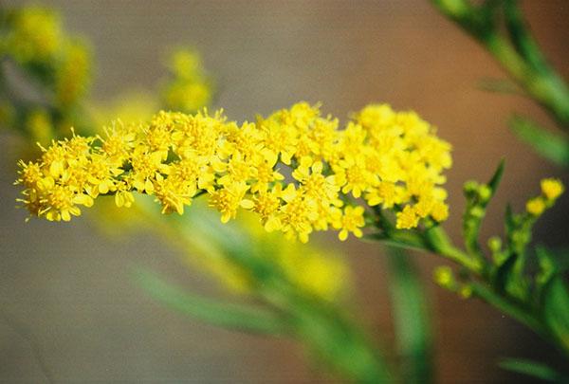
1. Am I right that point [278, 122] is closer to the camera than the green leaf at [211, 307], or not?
Yes
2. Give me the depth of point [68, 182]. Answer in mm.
142 mm
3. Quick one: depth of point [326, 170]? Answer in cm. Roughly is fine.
15 cm
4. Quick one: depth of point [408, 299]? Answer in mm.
222 mm
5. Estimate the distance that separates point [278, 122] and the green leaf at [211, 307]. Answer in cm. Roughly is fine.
8 cm
